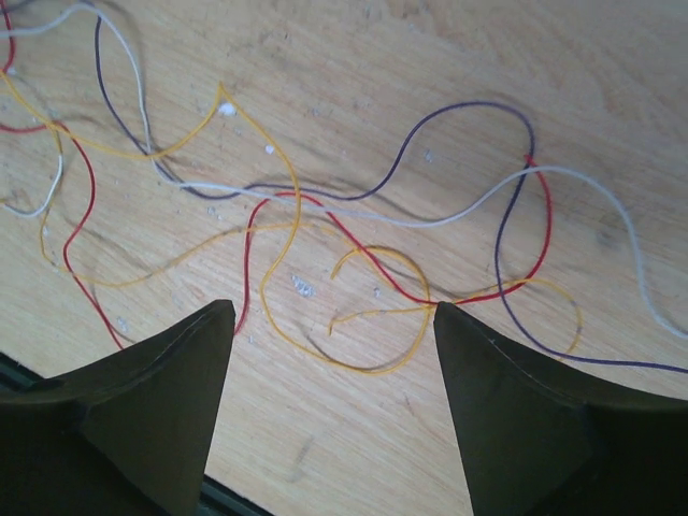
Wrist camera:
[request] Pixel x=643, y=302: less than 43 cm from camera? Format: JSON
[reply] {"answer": true}
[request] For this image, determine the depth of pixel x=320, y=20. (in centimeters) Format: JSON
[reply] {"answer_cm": 22.8}
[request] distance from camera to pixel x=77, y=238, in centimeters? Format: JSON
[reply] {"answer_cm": 29.2}
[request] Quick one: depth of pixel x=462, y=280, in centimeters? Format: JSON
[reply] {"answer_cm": 23.9}
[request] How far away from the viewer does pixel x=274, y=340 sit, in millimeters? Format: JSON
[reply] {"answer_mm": 274}
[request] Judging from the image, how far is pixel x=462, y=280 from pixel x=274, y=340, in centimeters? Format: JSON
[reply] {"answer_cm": 12.5}
